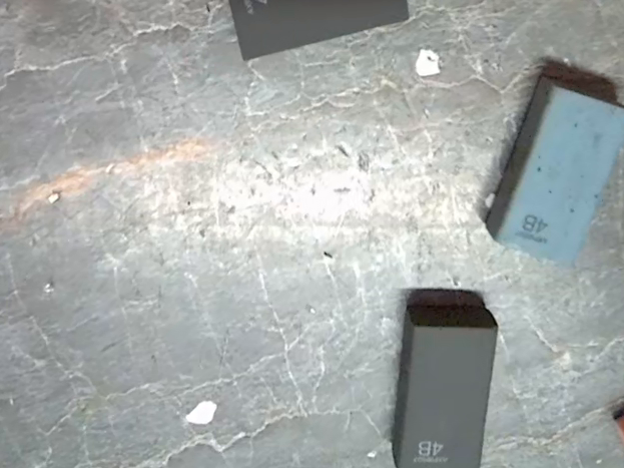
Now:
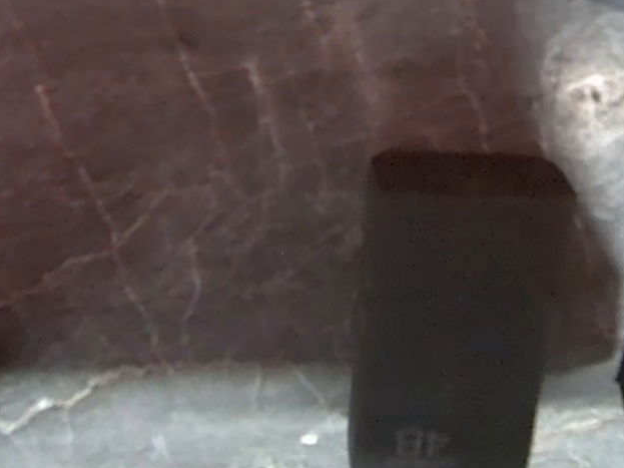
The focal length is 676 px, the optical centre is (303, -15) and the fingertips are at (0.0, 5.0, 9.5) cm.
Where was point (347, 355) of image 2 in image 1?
[392, 406]
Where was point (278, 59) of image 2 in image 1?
[367, 262]
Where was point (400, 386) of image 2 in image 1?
[420, 419]
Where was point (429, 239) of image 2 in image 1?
[434, 347]
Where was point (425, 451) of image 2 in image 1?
[432, 453]
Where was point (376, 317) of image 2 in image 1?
[410, 384]
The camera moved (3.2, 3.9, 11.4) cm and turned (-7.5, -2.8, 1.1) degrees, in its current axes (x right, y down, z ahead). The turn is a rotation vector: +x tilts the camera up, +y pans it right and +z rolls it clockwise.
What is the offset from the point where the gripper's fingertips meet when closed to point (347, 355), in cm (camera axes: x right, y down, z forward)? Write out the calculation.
In image 1: (392, 406)
Lens distortion: small
Without the rotation = (392, 406) rotated by (7.5, 2.8, -1.1) degrees = (425, 293)
Parallax in x = 425 - 347 = 78 px
Pixels from centre = 425 - 303 = 122 px
Depth = (focal length × move right - pixels from centre × move ahead) / parallax = (676 × 3.2 - 122 × 11.4) / 78 = (2163.2 - 1390.8) / 78 = 772.4 / 78 = 9.9 cm
Right of the camera ≈ 0.6 cm
Down from the camera ≈ 5.1 cm
Offset = (right, down, depth) - fingertips = (0.6, 5.1, 9.9) - (0.0, 5.0, 9.5) = (0.6, 0.1, 0.4) cm
Would the fingertips close on that exact spot? yes
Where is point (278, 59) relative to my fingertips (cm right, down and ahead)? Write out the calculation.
In image 1: (367, 262)
Lens distortion: small
Without the rotation = (367, 262) rotated by (7.5, 2.8, -1.1) degrees = (401, 163)
Parallax in x = 401 - 278 = 123 px
Pixels from centre = 401 - 303 = 98 px
Depth = (focal length × move right - pixels from centre × move ahead) / parallax = (676 × 3.2 - 98 × 11.4) / 123 = (2163.2 - 1117.2) / 123 = 1046 / 123 = 8.5 cm
Right of the camera = (x - centre x) × depth / focal length = (278 - 303) × 8.5 / 676 = -0.3 cm
Down from the camera = (y - centre y) × depth / focal length = (59 - (-15)) × 8.5 / 676 = 0.9 cm
Offset = (right, down, depth) - fingertips = (-0.3, 0.9, 8.5) - (0.0, 5.0, 9.5) = (-0.3, -4.1, -1.0) cm
Would the fingertips close on that exact spot? no
